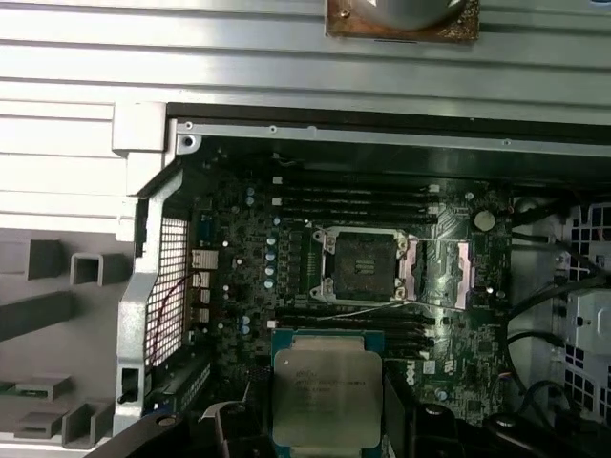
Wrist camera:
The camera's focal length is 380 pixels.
1. Depth of the spot at 178,420 from the viewer? Give it in inches. A rough figure will do.
4
2. How far off is the green motherboard near 287,248 from whoever took this picture? Give it in inches. A rough figure will do.
15
3. Find the distance between the spot at 184,30 and the green motherboard near 287,248. Give it in inches. A rough figure will do.
10
4. Need depth of the spot at 184,30 from the camera. Give it in inches. A rough figure will do.
16
